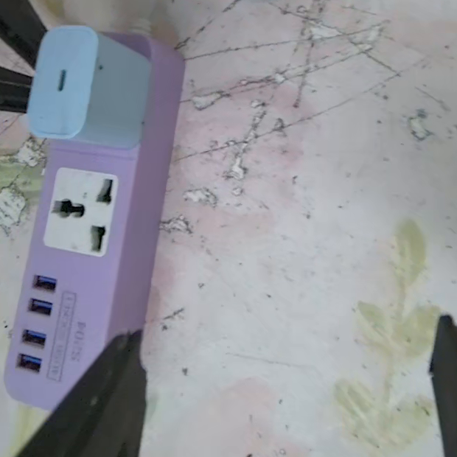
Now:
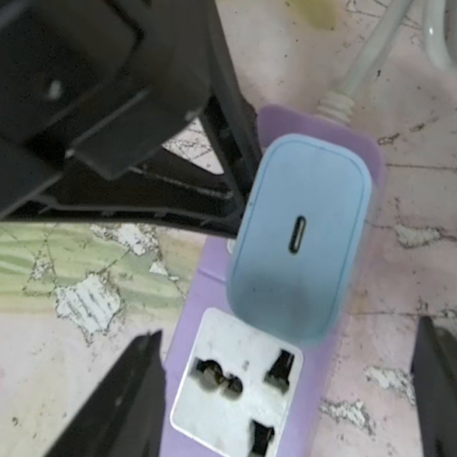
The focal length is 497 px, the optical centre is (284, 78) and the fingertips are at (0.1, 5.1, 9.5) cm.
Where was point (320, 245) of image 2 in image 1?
[74, 82]
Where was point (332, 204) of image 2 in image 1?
[79, 56]
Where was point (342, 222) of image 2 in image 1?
[85, 65]
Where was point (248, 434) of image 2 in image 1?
[90, 235]
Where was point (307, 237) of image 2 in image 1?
[67, 80]
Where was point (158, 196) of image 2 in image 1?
out of view
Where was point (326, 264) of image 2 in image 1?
[79, 93]
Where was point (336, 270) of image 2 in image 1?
[86, 94]
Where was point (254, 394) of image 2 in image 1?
[92, 210]
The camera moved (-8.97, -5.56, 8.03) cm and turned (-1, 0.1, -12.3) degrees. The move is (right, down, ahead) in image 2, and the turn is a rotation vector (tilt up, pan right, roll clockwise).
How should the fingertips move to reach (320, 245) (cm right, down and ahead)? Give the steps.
Same point in image 1: (74, 82)
Lens distortion: small
Corrected for the turn = (74, 82) rotated by (1, -0.1, 12.3) degrees = (78, 28)
Shift in x = 78 − 320 = -242 px
Pixels from centre = 78 − 284 = -206 px
Depth = (focal length × move right − pixels from centre × move ahead) / shift = (497 × (-8.97) − (-206) × 8.03) / (-242) = (-4458.09 − (-1654.18)) / (-242) = -2803.91 / (-242) = 11.6 cm
Right of the camera ≈ 0.8 cm
Down from the camera ≈ 3.6 cm
From the fingertips = (right, down, depth) − fingertips = (0.8, 3.6, 11.6) − (0.1, 5.1, 9.5) = (0.7, -1.5, 2.1) cm
Between the fingers? no
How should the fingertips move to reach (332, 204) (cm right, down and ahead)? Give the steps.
Same point in image 1: (79, 56)
Lens distortion: small
Corrected for the turn = (79, 56) rotated by (1, -0.1, 12.3) degrees = (88, 4)
Shift in x = 88 − 332 = -244 px
Pixels from centre = 88 − 284 = -196 px
Depth = (focal length × move right − pixels from centre × move ahead) / shift = (497 × (-8.97) − (-196) × 8.03) / (-244) = (-4458.09 − (-1573.88)) / (-244) = -2884.21 / (-244) = 11.8 cm
Right of the camera ≈ 1.1 cm
Down from the camera ≈ 2.8 cm
From the fingertips = (right, down, depth) − fingertips = (1.1, 2.8, 11.8) − (0.1, 5.1, 9.5) = (1.0, -2.3, 2.3) cm
Between the fingers? no
